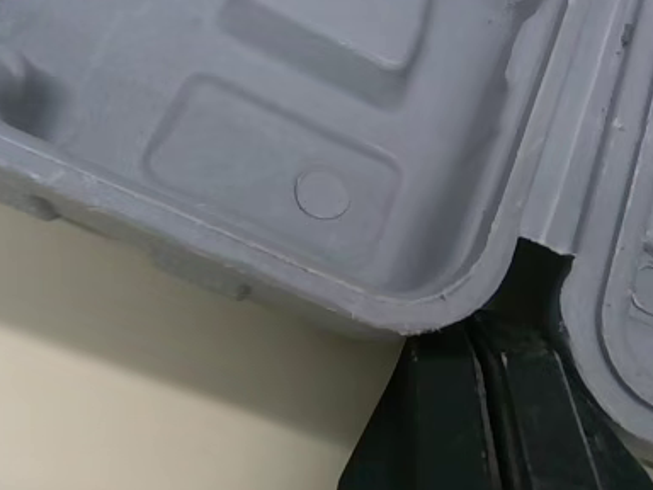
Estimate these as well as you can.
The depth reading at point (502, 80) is 97 millimetres.
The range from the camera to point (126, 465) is 90 millimetres.
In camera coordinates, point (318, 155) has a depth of 101 millimetres.
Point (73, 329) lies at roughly 95 millimetres from the camera.
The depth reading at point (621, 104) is 89 millimetres.
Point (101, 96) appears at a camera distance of 99 millimetres.
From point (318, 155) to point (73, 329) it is 42 millimetres.
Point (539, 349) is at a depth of 79 millimetres.
